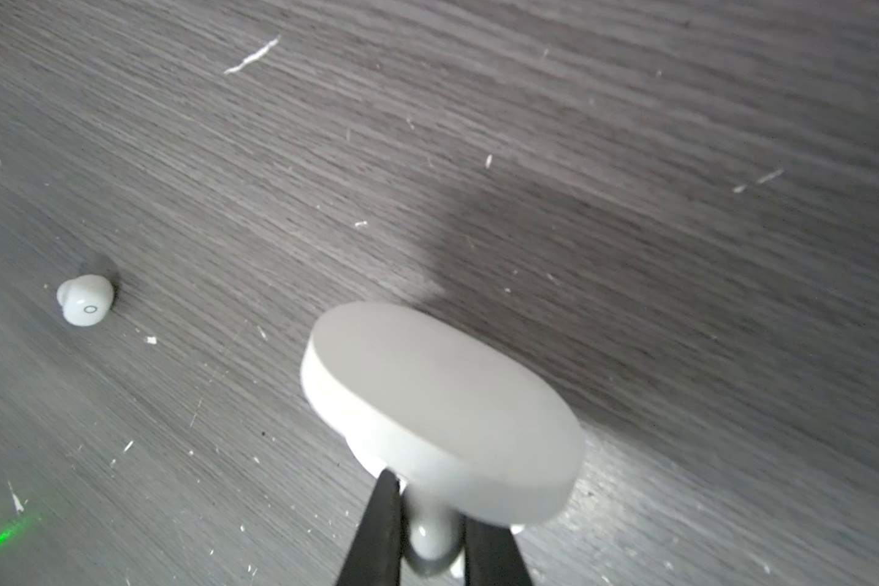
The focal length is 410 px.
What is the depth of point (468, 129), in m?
0.109
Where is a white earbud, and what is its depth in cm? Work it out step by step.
Location: (85, 292)
Endpoints: (79, 277), (95, 323)
Apparent size = sqrt((95 - 79)^2 + (323 - 277)^2) = 49 px
True size ≈ 1.9 cm
Distance from the camera = focal length * true size / apparent size = 410 * 1.9 / 49 = 15.9 cm
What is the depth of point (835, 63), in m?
0.080
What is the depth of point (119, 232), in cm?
16.8
